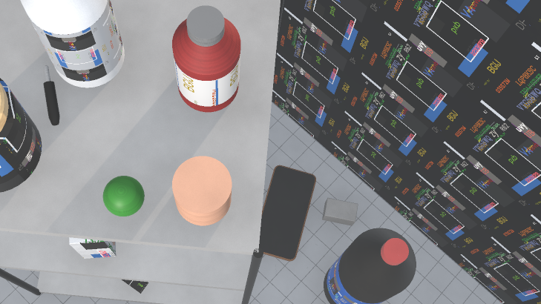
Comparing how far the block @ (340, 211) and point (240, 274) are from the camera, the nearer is point (240, 274).
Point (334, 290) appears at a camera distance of 41.4 in.
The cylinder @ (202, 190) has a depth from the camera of 23.5 in.
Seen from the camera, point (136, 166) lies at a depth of 25.6 in.
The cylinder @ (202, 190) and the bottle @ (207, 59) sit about 4.3 in from each other.
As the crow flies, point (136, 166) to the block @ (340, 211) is 21.8 in.
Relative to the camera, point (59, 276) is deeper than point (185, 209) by 20.1 in.
